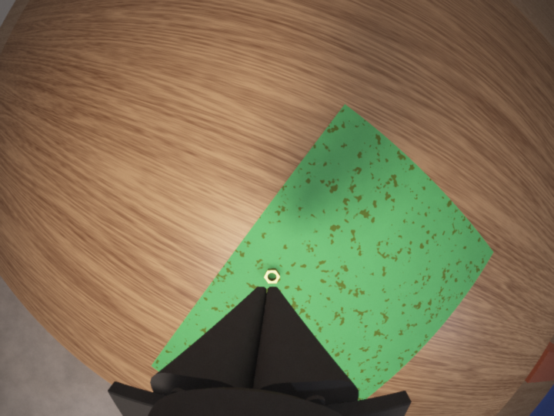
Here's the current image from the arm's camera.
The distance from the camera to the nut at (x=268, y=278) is 0.226 metres.
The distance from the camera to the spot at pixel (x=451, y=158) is 0.210 metres.
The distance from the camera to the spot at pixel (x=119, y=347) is 0.252 metres.
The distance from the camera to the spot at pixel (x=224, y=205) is 0.226 metres.
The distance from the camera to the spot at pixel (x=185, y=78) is 0.216 metres.
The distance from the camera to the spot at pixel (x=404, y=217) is 0.218 metres.
